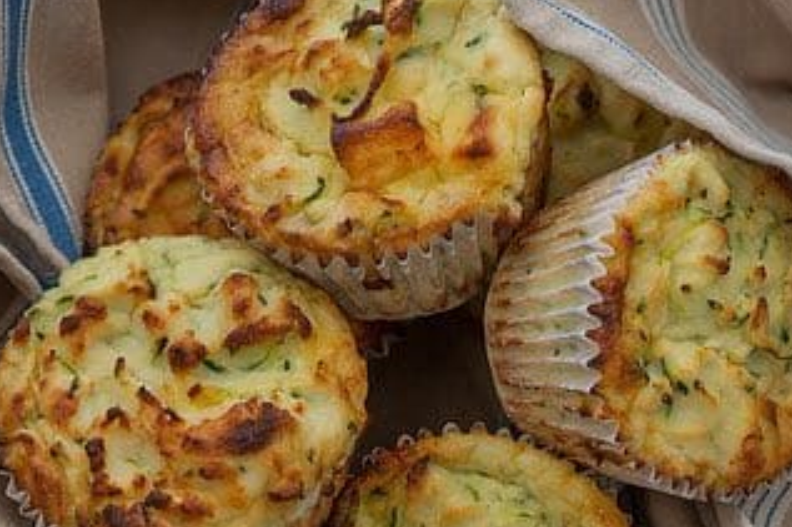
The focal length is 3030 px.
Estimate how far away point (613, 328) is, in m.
0.601
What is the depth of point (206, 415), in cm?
58.9
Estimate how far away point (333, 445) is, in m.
0.594
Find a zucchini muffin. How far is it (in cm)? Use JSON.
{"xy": [178, 413], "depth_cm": 58.9}
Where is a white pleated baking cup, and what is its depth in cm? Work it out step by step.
Pixel: (565, 328)
Edge pixels: (543, 211), (615, 478)
Span in pixels = sqrt((615 - 543)^2 + (478 - 211)^2) = 277 px
Actual span ≈ 5.6 cm
Distance = focal length * actual span / span in pixels = 3030 * 5.6 / 277 = 61.3 cm
